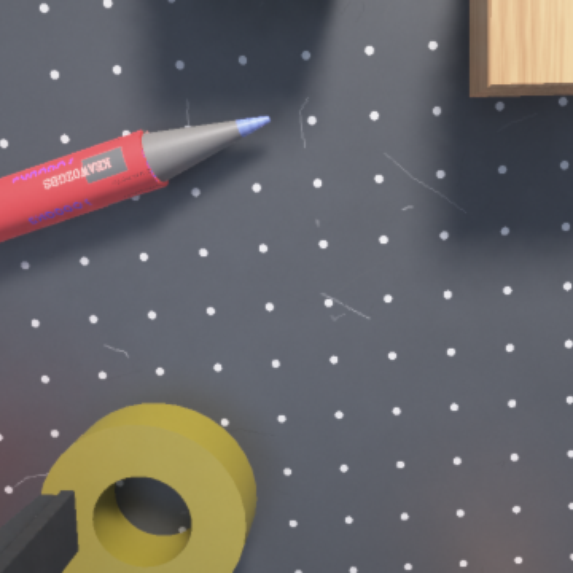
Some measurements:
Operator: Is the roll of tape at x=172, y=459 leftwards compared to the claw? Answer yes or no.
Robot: Yes.
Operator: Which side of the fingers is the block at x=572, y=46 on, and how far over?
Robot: Right by 5 cm.
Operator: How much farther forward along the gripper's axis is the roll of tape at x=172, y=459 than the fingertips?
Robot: 12 cm.
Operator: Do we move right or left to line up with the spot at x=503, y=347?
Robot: Right.
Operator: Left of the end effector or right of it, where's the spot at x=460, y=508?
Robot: Right.
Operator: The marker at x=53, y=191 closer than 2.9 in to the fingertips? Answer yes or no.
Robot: No.
